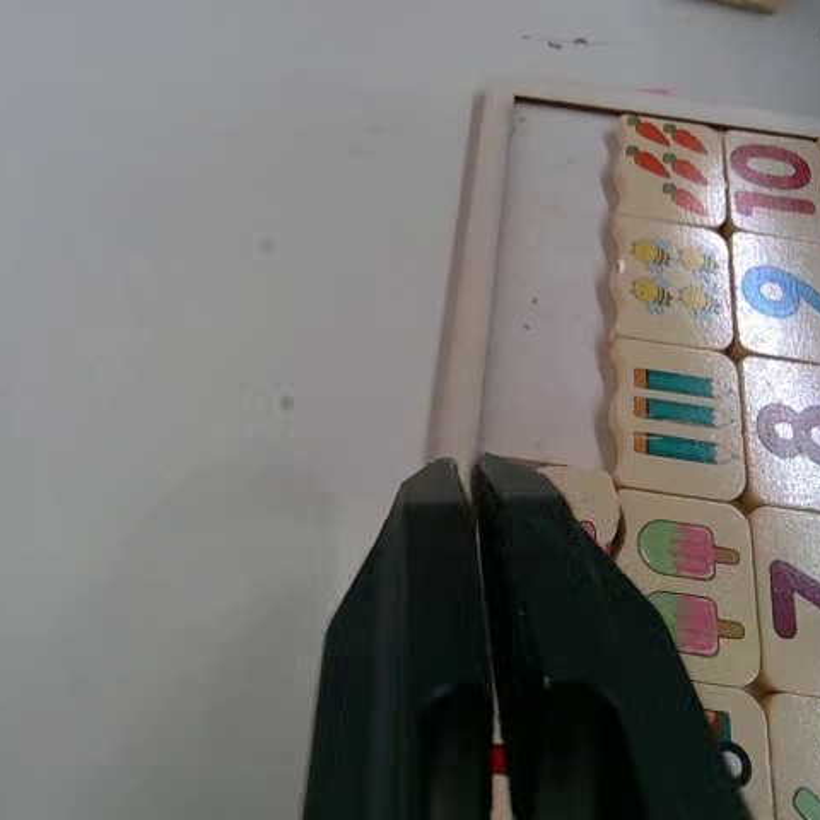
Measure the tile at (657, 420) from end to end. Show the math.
Actual size ~ 2.8 cm
Opposite edges: (610, 420), (738, 420)
Size in the image = 738 - 610 = 128 px
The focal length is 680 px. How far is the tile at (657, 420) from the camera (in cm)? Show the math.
Distance from the camera = focal length * actual size / size in the image = 680 * 2.8 / 128 = 14.9 cm
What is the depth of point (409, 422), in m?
0.147
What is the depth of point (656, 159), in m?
0.176
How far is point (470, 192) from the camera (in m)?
0.174
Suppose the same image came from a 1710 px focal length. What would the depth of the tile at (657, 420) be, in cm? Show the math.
Distance from the camera = focal length * actual size / size in the image = 1710 * 2.8 / 128 = 37.4 cm
